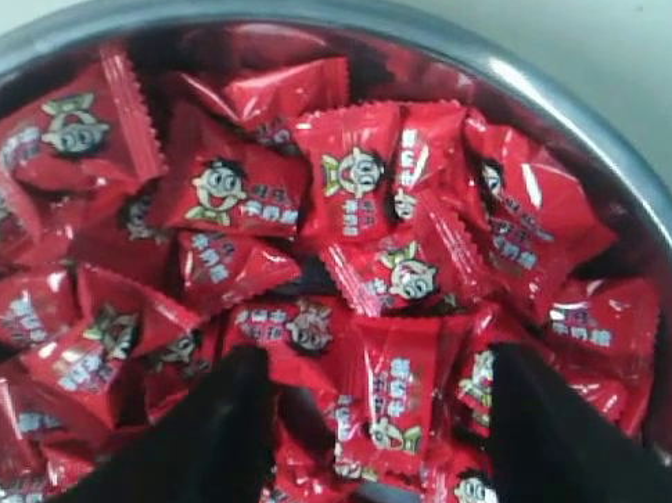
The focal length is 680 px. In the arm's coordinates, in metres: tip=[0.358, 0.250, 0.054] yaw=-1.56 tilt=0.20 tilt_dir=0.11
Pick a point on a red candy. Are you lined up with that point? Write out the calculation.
Red candy: at (347, 143)
Spot straight below the gripper: (384, 308)
Offset right in the image ≈ -0.011 m
Offset up in the image ≈ 0.040 m
Image right, in the arm's axes = (cos(yaw), sin(yaw)) = (cos(-1.56), sin(-1.56)) = (0.011, -1.000)
Image up, in the arm's axes = (-sin(yaw), cos(yaw)) = (1.000, 0.011)
Move = offset right × image right + offset up × image up = -0.011 × (0.011, -1.000) + 0.040 × (1.000, 0.011) = (0.040, 0.011) m
New position = tip + move = (0.358, 0.250) + (0.040, 0.011) = (0.398, 0.261) m
Distance to move = √(0.040² + 0.011²) = 0.041 m
Lined up (within 0.02 m)? 0.041 ≥ 0.02, so no
